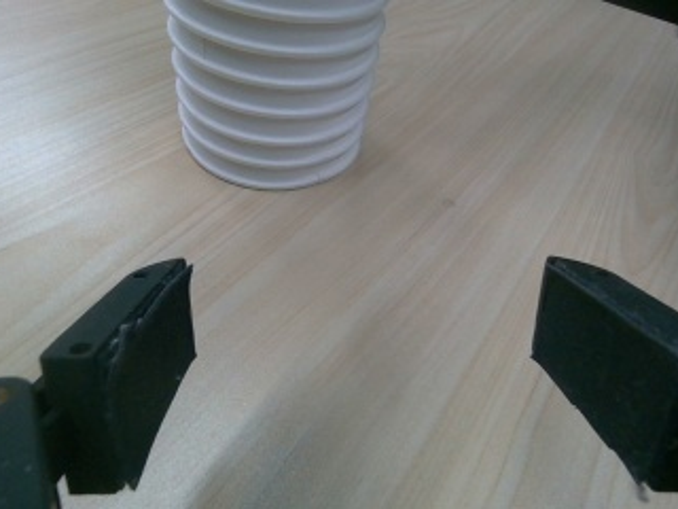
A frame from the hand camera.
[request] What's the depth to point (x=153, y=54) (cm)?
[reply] 26.7 cm
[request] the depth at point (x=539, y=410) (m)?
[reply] 0.153 m
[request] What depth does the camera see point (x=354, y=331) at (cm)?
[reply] 16.2 cm
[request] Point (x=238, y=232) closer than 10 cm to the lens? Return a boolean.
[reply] False
